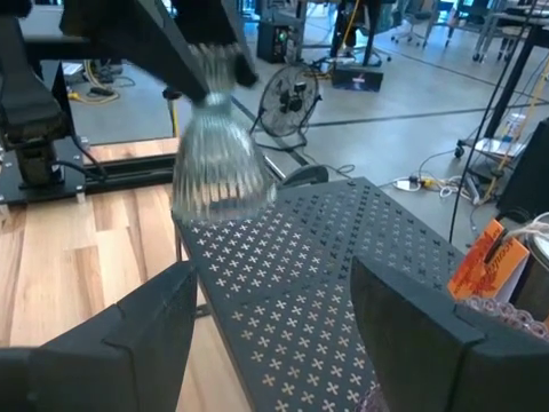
**Question:** I need to know if point (39, 182) is closer than 20 centimetres to the camera.
**Answer:** no

**Question:** Who is nearer to the camera, point (235, 260) or point (474, 222)?
**Answer:** point (235, 260)

**Question:** Can you see whether point (394, 182) or point (450, 98) is farther from the camera?
**Answer:** point (450, 98)

